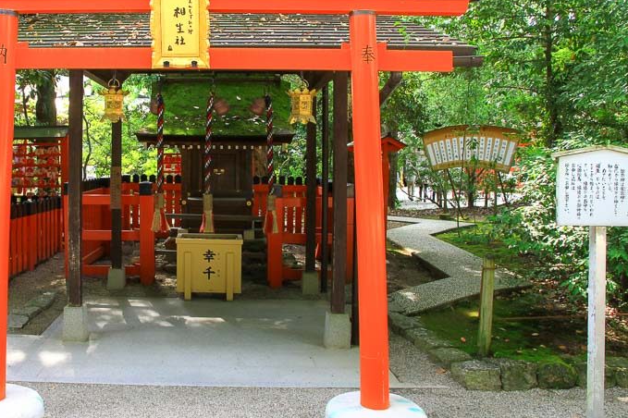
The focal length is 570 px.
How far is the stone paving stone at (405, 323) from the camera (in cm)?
666.4
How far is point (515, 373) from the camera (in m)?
4.965
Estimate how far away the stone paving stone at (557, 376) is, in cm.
497.7
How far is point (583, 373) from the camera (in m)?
5.016
